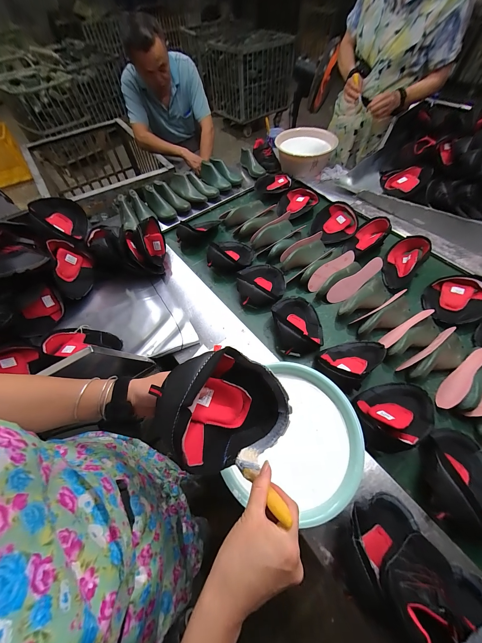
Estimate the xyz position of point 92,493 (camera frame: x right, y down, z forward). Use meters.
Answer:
(-0.167, 0.193, 0.266)

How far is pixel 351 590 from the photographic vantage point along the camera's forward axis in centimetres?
42.6

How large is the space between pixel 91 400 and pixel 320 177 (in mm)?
1353

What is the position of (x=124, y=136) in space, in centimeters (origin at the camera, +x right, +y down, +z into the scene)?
(-66.4, -105.7, 134.9)

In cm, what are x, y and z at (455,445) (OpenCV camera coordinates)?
(52.8, 30.6, 58.1)

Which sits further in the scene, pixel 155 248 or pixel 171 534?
pixel 155 248

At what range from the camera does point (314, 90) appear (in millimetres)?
1429

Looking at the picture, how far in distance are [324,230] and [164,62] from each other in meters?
0.93

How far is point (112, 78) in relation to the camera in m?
1.88

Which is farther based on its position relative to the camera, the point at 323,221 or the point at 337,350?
the point at 323,221

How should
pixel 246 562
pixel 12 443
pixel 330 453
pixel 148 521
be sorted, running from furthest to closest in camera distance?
pixel 330 453 → pixel 148 521 → pixel 246 562 → pixel 12 443

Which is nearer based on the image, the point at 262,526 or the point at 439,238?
the point at 262,526

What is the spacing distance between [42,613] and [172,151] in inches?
55.71

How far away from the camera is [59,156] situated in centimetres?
181.4

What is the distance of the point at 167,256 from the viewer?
94.2 cm

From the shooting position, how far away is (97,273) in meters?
0.80

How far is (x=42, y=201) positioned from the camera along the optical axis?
0.77m

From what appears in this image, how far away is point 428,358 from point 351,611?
1041 mm

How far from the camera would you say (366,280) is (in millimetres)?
811

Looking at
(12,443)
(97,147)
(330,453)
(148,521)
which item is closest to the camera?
(12,443)

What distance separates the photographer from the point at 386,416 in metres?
0.59

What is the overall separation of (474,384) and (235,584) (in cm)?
72.5

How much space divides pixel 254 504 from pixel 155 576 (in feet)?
0.67
